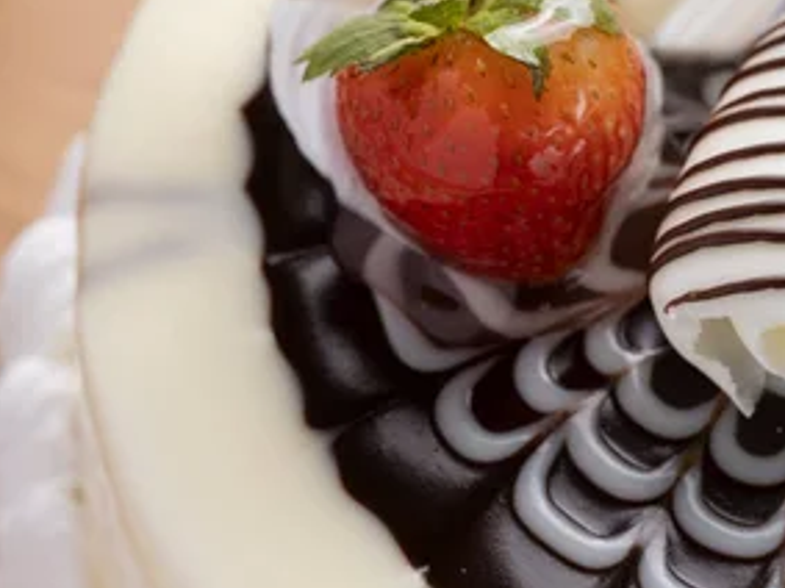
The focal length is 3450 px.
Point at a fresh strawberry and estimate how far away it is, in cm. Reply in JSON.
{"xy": [489, 115], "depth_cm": 37.7}
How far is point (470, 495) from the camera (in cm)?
39.5
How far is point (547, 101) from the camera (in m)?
0.38
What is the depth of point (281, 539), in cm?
39.8
